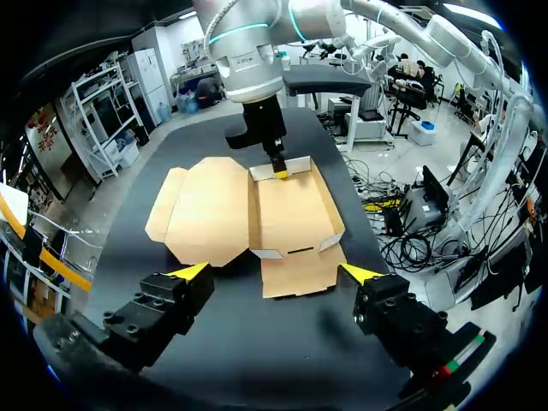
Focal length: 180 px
How far is the box at (291, 214) from where the picture was taken? Use mm. About 346 millimeters
So how far away from us is pixel (294, 92) in this picture? Use mm. About 1192 millimeters
Measure the box at (291, 214) to pixel (294, 92), straight line. Use mm. About 1199 millimeters
